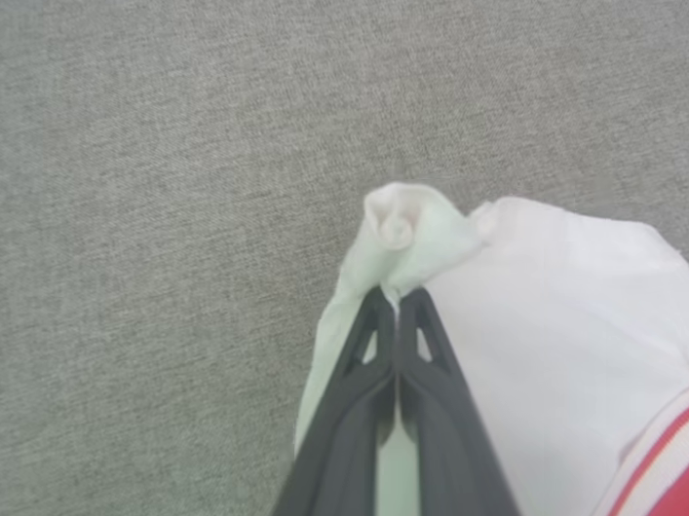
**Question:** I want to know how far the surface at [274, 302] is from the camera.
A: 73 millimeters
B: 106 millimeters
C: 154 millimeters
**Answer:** C

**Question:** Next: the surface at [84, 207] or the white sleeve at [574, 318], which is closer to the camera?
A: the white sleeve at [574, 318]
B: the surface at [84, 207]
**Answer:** A

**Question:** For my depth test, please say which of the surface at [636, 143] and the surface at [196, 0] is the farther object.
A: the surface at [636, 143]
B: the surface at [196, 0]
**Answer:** B

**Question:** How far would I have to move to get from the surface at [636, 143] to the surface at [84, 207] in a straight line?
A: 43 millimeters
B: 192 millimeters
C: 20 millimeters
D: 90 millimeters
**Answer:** B

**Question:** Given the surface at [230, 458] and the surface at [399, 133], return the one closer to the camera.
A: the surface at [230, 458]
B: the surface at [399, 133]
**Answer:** A

